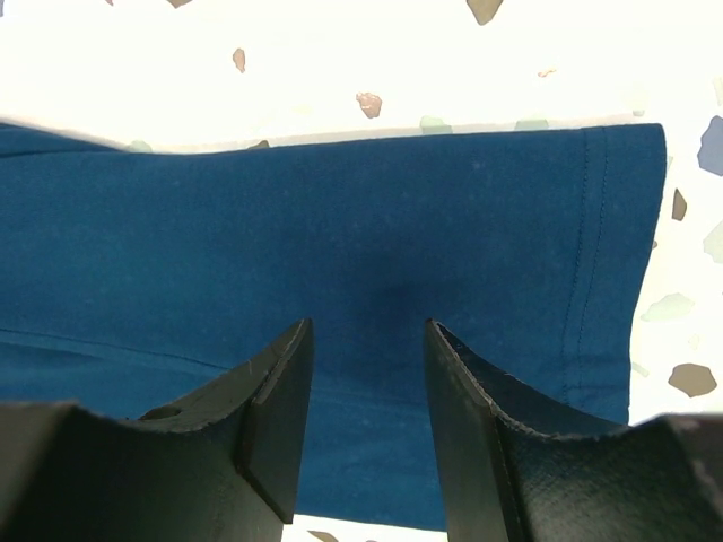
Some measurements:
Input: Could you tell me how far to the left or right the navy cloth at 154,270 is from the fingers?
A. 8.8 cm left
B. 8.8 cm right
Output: A. 8.8 cm left
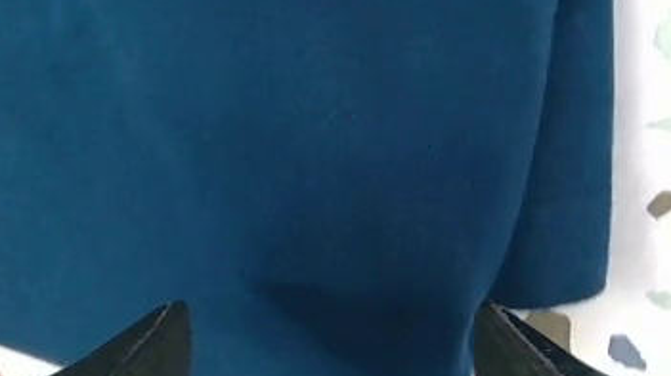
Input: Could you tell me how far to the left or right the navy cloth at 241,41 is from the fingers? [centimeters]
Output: 1.7 cm left
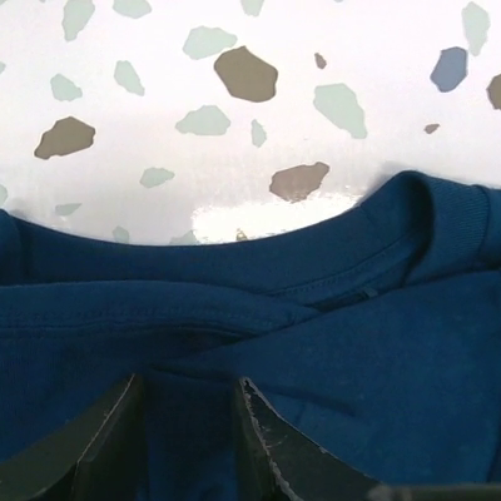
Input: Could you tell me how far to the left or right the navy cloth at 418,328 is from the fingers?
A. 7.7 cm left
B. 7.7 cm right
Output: B. 7.7 cm right
